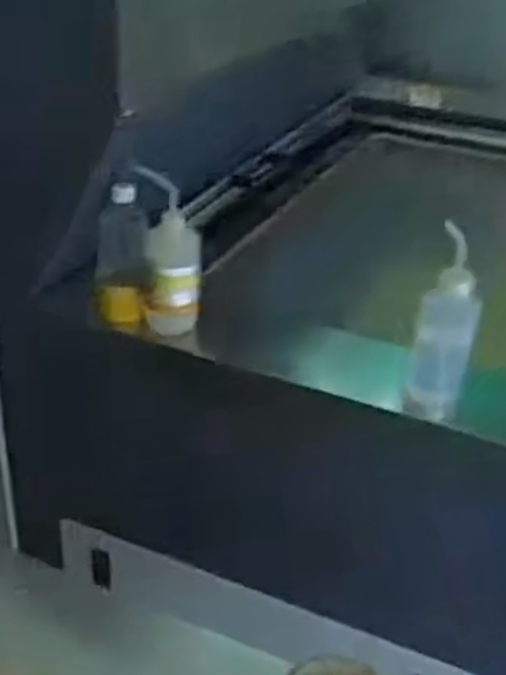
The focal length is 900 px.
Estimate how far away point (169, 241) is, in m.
1.18
